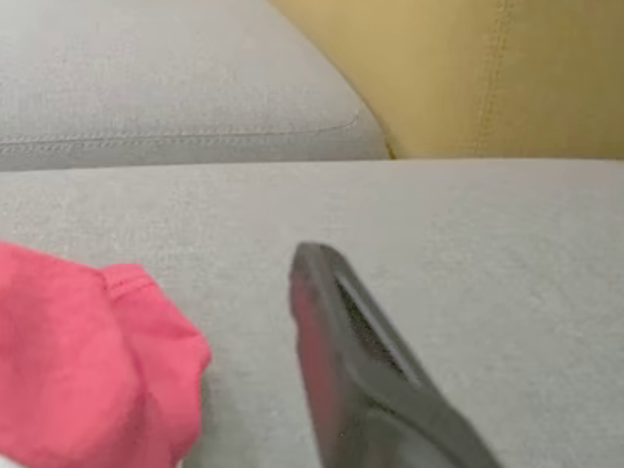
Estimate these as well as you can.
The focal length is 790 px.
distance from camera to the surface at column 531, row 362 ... 0.325 meters
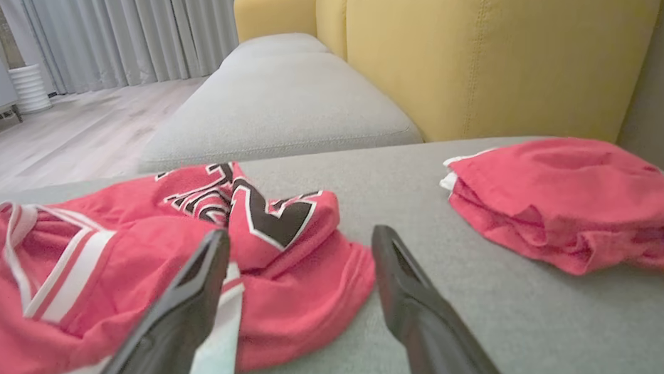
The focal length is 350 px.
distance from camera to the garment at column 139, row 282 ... 0.171 meters
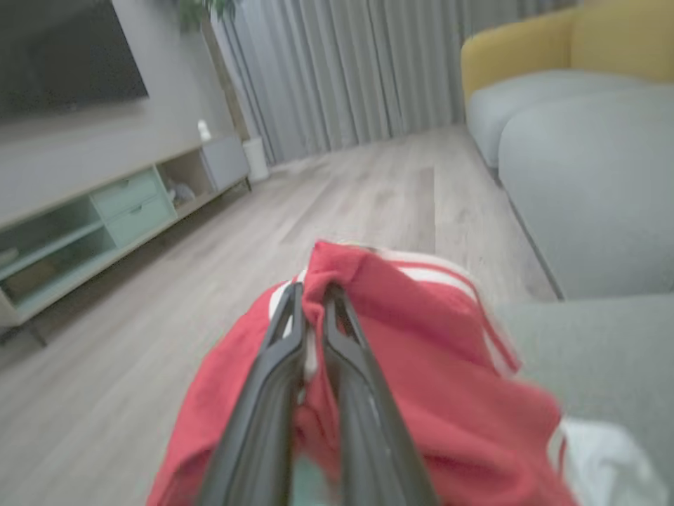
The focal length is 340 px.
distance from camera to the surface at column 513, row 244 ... 1.180 meters
